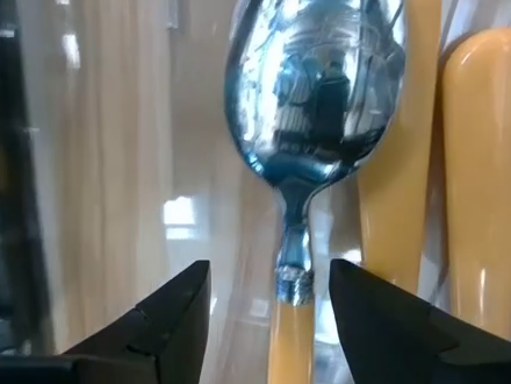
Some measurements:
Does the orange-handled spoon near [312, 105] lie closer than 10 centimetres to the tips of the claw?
Yes
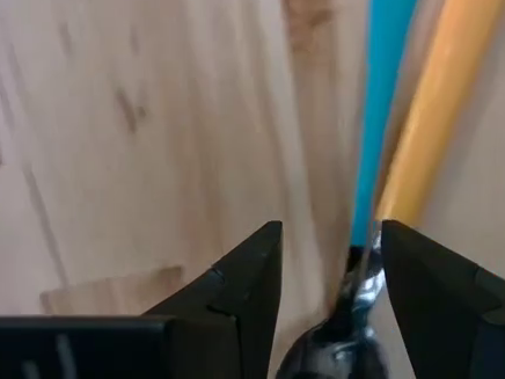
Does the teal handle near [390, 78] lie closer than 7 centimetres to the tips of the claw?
Yes
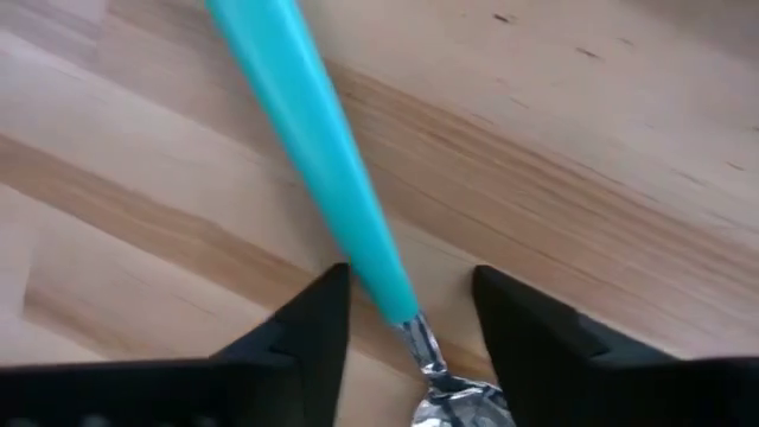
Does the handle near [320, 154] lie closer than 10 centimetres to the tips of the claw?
Yes
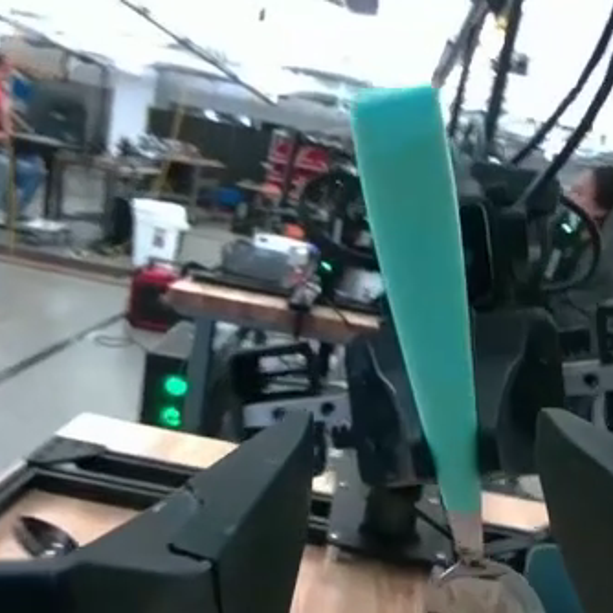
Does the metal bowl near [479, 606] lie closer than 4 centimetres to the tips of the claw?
No
